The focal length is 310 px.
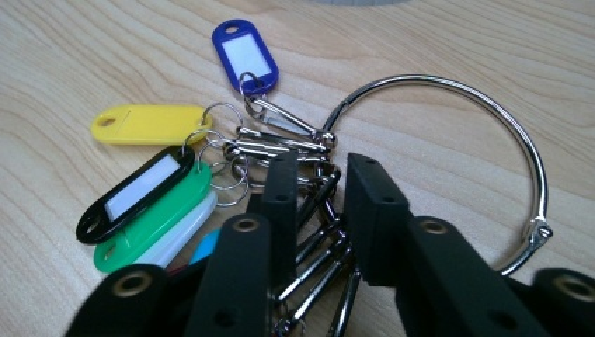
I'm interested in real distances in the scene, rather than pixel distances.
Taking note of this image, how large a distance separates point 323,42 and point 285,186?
0.093 m

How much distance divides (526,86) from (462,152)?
0.048 m

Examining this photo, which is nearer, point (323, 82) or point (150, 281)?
point (150, 281)

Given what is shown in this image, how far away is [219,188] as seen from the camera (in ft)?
0.376

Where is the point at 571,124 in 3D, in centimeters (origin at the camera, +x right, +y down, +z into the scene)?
(11.3, -1.8, 12.5)

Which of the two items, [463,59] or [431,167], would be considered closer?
[431,167]

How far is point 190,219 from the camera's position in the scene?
10.3 cm

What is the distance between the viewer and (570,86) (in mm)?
132

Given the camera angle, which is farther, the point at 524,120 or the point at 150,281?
the point at 524,120

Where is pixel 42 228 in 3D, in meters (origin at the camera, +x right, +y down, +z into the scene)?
(-0.091, 0.022, 0.109)

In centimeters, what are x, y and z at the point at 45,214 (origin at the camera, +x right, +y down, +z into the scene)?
(-9.2, 1.7, 11.1)

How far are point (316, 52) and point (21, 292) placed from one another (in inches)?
5.65

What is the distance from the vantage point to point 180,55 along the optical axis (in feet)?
0.463

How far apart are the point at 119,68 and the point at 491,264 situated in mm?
170

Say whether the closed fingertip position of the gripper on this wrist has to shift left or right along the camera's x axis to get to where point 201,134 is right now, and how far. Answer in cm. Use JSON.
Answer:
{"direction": "left", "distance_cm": 4.6}

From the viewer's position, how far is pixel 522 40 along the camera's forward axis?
0.143 metres

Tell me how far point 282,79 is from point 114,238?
0.294 ft

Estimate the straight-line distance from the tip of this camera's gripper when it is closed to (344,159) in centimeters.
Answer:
1.5

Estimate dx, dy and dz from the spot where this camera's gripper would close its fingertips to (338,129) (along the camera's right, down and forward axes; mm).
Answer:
(8, -22, 12)

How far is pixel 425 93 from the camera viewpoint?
13.1 centimetres

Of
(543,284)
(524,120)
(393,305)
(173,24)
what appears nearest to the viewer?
(543,284)

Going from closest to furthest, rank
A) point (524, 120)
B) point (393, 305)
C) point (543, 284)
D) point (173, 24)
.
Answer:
point (543, 284)
point (393, 305)
point (524, 120)
point (173, 24)

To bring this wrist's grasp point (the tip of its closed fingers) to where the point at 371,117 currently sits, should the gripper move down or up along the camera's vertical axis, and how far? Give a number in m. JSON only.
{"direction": "up", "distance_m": 0.028}

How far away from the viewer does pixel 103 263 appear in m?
0.097

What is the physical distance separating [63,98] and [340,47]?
4.92 inches

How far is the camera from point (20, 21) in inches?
5.93

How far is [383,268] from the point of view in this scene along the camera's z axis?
73 mm
